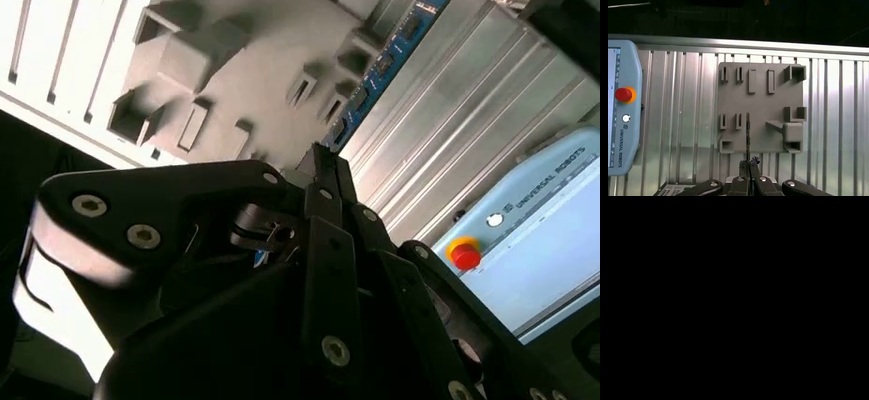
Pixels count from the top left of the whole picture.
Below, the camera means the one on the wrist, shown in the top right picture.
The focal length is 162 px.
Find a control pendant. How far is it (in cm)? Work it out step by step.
Location: (620, 114)
Endpoints: (625, 40), (625, 174)
Apparent span = 174 - 40 = 134 px
Actual span ≈ 29.0 cm
Depth = focal length · actual span / apparent span = 162 · 29.0 / 134 = 35.1 cm
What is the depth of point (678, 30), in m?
1.168
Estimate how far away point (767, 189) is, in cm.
10.0
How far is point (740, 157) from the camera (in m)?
0.390
